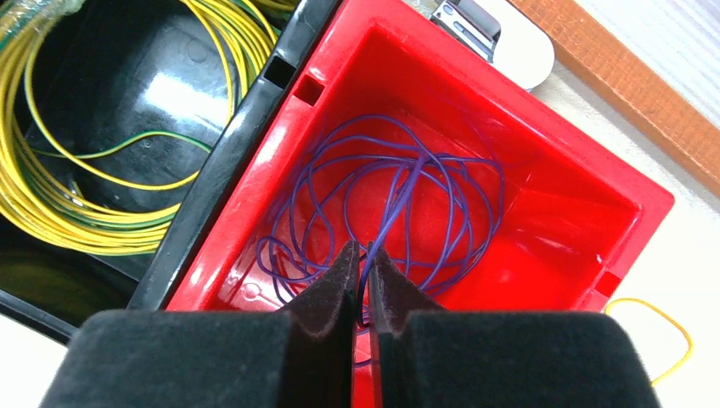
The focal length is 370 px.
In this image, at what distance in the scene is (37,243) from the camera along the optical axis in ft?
0.56

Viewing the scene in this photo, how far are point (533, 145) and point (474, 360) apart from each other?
106 millimetres

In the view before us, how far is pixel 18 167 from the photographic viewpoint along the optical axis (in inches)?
5.68

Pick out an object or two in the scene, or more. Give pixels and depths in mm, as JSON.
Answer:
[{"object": "red bin", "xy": [543, 212], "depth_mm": 155}, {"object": "black bin", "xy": [228, 161], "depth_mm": 106}]

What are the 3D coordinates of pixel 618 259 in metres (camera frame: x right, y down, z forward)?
(0.081, 0.016, 0.117)

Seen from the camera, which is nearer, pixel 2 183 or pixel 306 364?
pixel 306 364

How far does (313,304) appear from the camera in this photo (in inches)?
3.27

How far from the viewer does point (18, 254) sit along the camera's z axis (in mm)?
161

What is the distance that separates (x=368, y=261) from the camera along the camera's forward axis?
121 mm

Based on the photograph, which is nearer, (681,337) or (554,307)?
(554,307)

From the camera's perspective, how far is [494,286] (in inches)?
6.52

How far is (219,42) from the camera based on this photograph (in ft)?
0.53

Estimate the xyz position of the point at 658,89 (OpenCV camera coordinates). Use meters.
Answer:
(0.133, -0.055, 0.166)

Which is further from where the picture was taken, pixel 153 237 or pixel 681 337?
pixel 681 337

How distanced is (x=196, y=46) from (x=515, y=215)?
0.558ft

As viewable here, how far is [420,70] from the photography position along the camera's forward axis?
11.4 cm

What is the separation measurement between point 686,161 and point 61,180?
295 mm

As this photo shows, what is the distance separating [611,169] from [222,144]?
11.8cm
